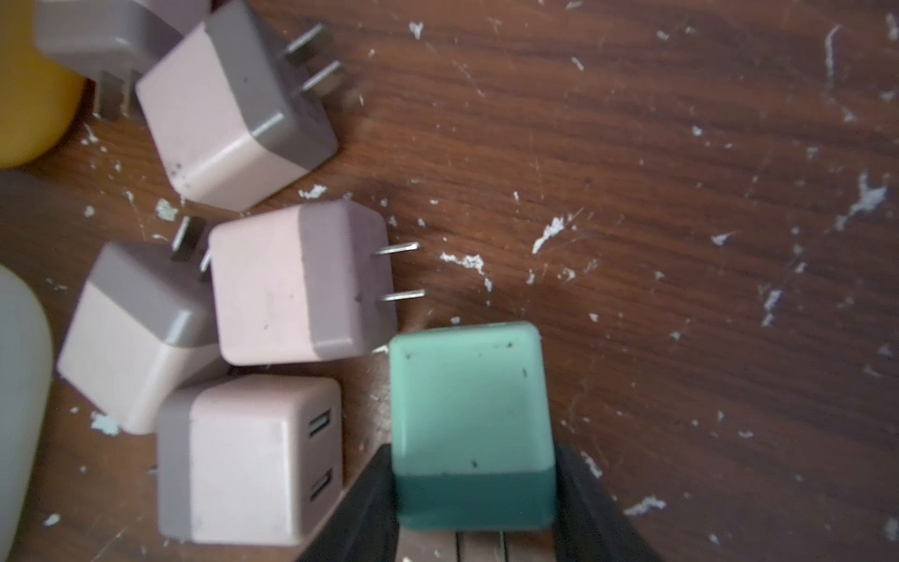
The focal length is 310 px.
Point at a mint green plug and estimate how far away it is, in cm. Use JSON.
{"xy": [469, 406], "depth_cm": 8.0}
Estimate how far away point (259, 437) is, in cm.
9.4
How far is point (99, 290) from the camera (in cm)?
10.5
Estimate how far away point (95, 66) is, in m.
0.114
